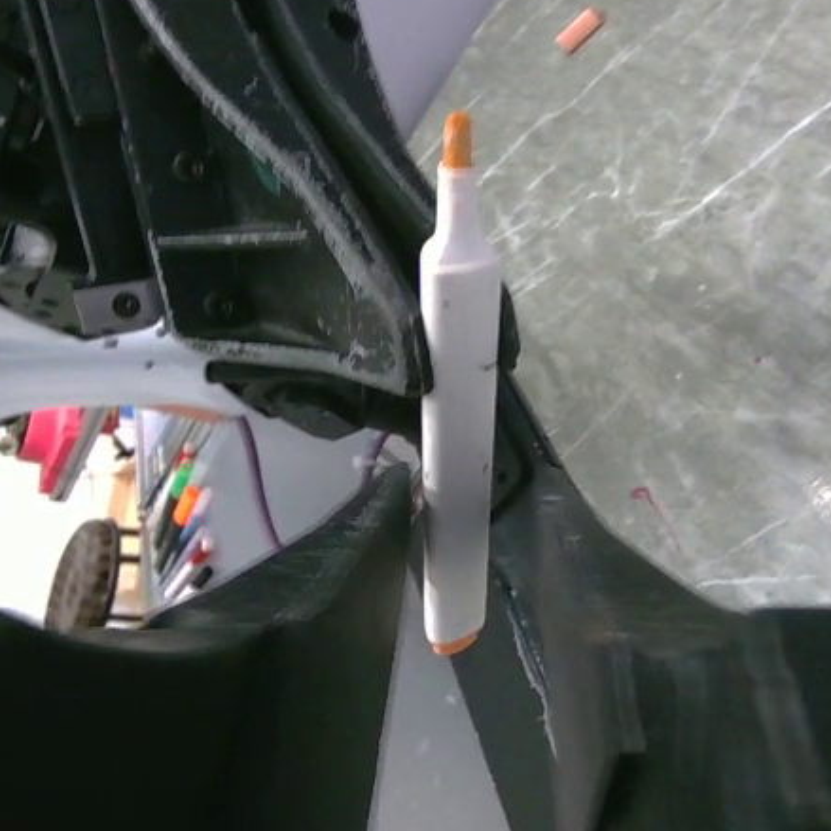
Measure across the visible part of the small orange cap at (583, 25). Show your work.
True span ≈ 3.5 cm
Endpoints: (560, 49), (600, 9)
Apparent span = √((600 - 560)² + (49 - 9)²) = 57 px
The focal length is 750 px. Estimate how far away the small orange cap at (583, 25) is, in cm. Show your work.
Depth = focal length · true span / apparent span = 750 · 3.5 / 57 = 46.1 cm
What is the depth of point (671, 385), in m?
0.360
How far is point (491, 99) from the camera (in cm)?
55.2
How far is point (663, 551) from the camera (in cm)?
34.0
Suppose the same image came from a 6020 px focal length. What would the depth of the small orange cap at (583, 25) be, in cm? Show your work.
Depth = focal length · true span / apparent span = 6020 · 3.5 / 57 = 369.6 cm
